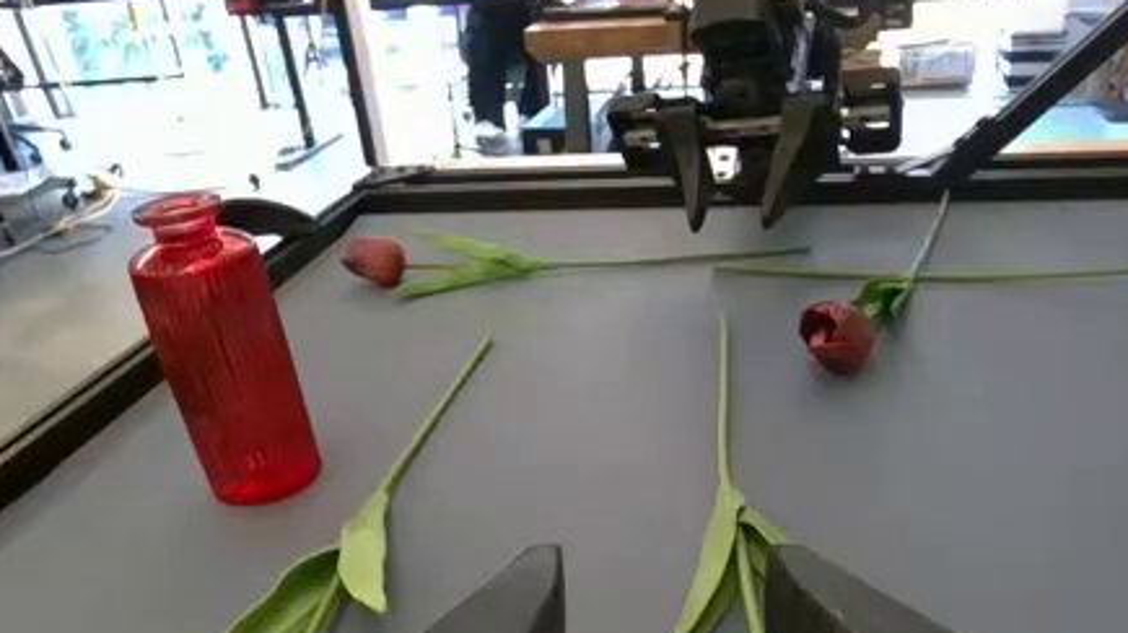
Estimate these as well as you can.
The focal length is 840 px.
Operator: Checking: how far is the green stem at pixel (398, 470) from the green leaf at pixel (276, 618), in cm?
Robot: 10.7
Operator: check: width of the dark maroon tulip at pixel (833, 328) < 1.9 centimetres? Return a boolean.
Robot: false
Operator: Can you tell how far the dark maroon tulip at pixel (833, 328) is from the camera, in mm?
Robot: 429
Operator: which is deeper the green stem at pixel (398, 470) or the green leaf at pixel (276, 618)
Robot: green stem
